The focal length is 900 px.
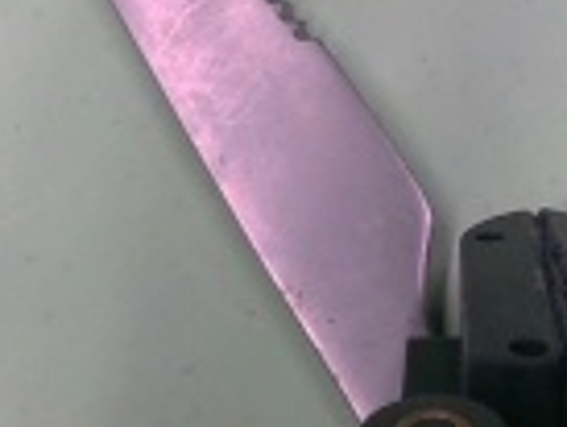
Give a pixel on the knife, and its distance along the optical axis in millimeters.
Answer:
[275, 138], 110 millimeters

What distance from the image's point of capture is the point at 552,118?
0.113m

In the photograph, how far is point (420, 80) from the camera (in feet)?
0.388

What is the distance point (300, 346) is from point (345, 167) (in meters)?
0.022

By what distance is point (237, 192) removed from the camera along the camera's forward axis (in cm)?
11.1

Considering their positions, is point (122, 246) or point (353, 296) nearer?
point (353, 296)

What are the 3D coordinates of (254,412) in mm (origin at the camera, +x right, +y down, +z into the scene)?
(-4, 25, 116)

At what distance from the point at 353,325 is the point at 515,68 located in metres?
0.040

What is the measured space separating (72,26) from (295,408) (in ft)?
0.195

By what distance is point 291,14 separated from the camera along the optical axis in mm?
124

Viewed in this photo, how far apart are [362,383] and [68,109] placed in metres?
0.057

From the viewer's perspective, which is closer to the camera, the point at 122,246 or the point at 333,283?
the point at 333,283

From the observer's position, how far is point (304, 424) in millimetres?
113

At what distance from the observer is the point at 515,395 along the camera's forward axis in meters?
0.076

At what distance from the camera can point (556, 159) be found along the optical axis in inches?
4.39

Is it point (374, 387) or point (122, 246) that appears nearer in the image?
point (374, 387)

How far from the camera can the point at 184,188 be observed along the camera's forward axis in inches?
4.86

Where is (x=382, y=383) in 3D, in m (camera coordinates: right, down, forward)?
(0.011, 0.019, 0.100)
